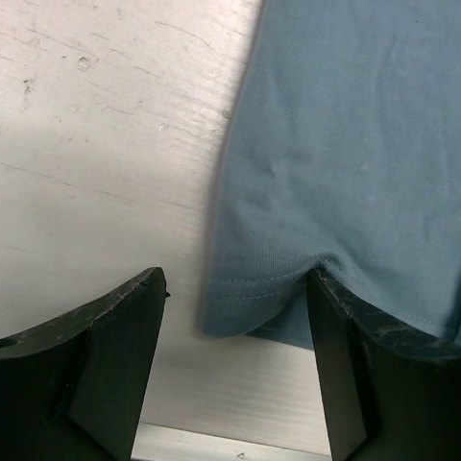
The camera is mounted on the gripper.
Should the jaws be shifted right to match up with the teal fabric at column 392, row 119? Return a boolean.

true

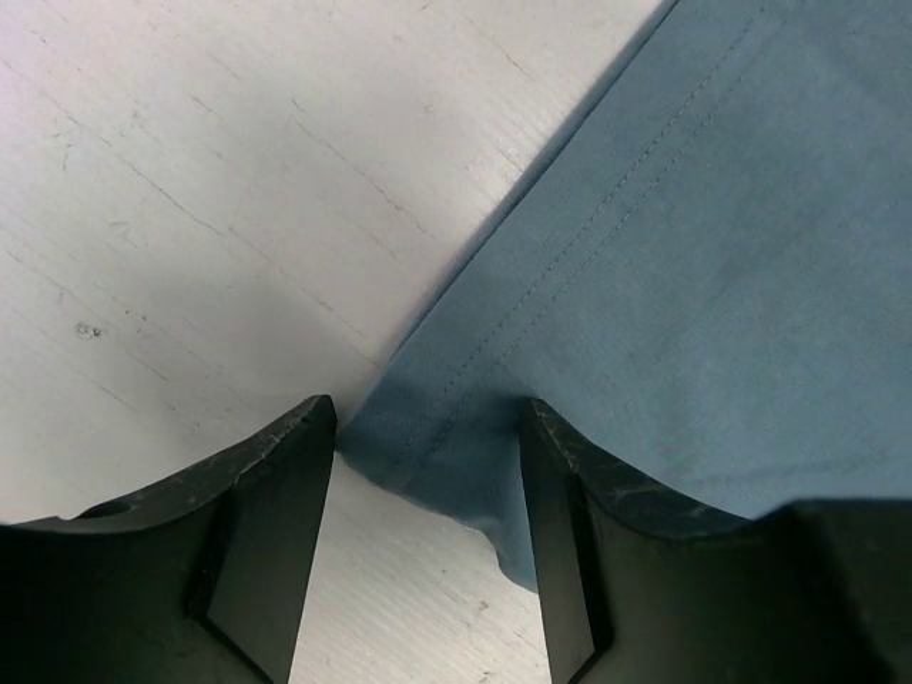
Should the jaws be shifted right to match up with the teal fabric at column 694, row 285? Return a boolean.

true

